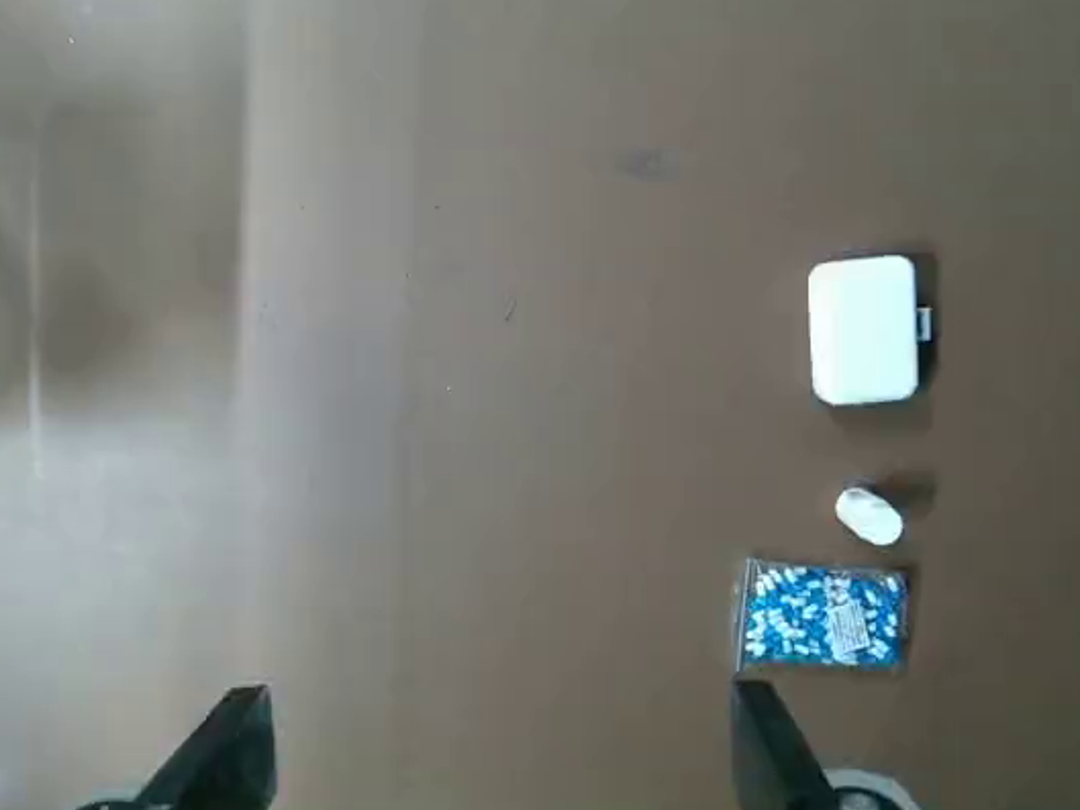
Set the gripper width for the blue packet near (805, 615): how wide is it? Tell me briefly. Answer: Just about 8.1 cm.
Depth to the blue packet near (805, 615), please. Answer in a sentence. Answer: That's 64.7 cm.
